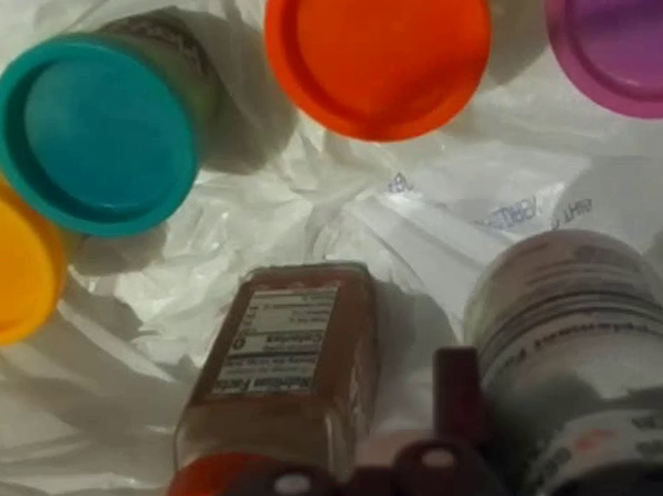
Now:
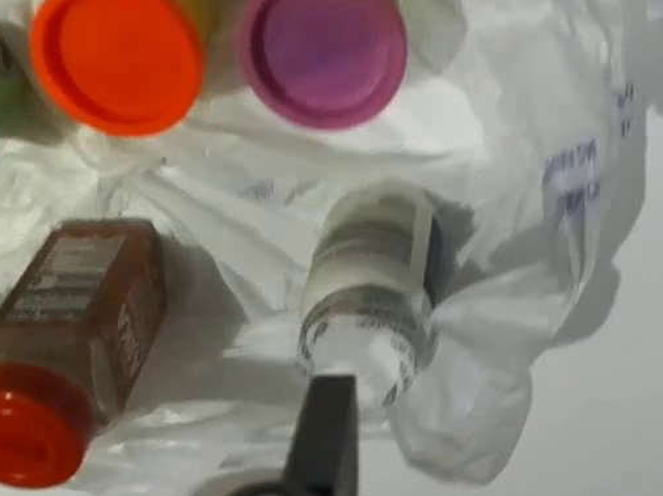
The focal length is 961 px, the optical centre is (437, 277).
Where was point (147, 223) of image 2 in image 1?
[360, 267]
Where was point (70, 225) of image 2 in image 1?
[264, 275]
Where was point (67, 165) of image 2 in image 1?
[266, 197]
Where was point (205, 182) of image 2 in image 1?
[440, 210]
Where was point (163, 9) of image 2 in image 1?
out of view
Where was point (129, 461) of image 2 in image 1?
out of view
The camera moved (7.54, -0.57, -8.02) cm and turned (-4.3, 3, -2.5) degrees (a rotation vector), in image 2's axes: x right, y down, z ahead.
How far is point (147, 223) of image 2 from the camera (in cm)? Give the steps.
Match in image 1: (360, 267)
Lens distortion: small
Without the rotation = (360, 267) rotated by (4.3, -3, 2.5) degrees = (311, 190)
Disparity in x = 311 - 147 = 164 px
Pixels from centre = 311 - 437 = -126 px
Depth = (focal length * move right - pixels from centre * move ahead) / disparity = (961 * 7.54 - (-126) * (-8.02)) / 164 = (7245.94 - 1010.52) / 164 = 6235.42 / 164 = 38.0 cm
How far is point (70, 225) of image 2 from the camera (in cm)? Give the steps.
Match in image 1: (264, 275)
Lens distortion: small
Without the rotation = (264, 275) rotated by (4.3, -3, 2.5) degrees = (213, 194)
Disparity in x = 213 - 70 = 143 px
Pixels from centre = 213 - 437 = -224 px
Depth = (focal length * move right - pixels from centre * move ahead) / disparity = (961 * 7.54 - (-224) * (-8.02)) / 143 = (7245.94 - 1796.48) / 143 = 5449.46 / 143 = 38.1 cm
